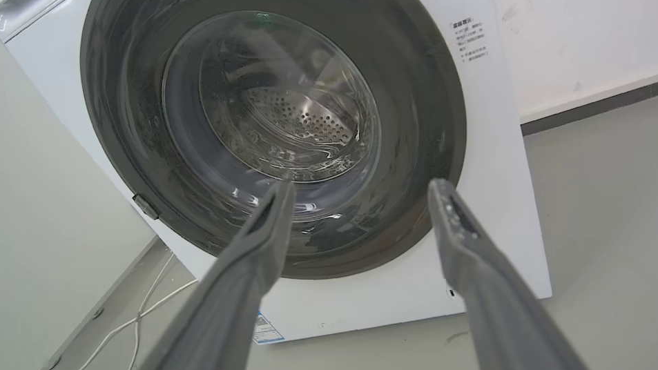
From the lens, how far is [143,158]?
0.51 metres

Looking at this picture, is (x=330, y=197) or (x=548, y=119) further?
(x=548, y=119)

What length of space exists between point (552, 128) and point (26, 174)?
163.4 centimetres

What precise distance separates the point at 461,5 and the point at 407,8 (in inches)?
3.21

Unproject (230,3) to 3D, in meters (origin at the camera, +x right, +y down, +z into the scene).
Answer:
(-0.107, -0.197, 0.366)

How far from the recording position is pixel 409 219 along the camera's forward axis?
451 millimetres

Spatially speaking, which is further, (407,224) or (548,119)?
(548,119)

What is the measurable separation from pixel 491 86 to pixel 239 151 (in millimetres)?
376

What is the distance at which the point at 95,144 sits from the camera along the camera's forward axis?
52.8 centimetres

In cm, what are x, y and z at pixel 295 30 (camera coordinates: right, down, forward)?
(-3.9, -18.1, 39.1)

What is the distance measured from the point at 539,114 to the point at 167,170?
968 millimetres

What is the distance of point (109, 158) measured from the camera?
51.0 centimetres

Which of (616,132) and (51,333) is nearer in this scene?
(616,132)

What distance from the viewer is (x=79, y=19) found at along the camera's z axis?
16.79 inches

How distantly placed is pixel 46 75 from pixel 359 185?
1.501 ft

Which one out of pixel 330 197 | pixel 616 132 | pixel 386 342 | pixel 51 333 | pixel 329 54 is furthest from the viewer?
pixel 51 333

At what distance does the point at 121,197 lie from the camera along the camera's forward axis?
1384 mm

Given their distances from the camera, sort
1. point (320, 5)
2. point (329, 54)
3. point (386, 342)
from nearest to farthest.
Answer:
point (320, 5) < point (329, 54) < point (386, 342)

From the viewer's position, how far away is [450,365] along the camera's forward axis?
58.9 centimetres

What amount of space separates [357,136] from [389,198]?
0.10 meters

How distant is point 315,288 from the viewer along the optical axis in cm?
64.5

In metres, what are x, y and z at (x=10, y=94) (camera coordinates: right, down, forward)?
(-1.004, -0.286, 1.089)

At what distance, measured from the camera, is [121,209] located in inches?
54.16
